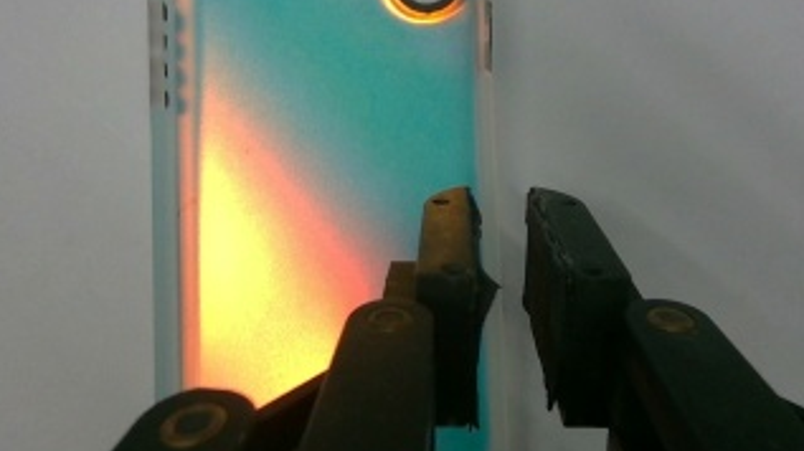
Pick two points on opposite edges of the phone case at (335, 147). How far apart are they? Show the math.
True size: about 7.7 cm
Endpoints: (152, 151), (487, 145)
Size in the image = sqrt((487 - 152)^2 + (151 - 145)^2) = 335 px
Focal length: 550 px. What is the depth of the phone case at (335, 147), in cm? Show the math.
Depth = focal length * true size / size in the image = 550 * 7.7 / 335 = 12.6 cm
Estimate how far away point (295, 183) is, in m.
0.126
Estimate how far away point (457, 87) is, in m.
0.126
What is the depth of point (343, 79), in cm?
12.6
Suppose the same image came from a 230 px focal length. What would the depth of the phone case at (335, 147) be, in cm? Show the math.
Depth = focal length * true size / size in the image = 230 * 7.7 / 335 = 5.3 cm
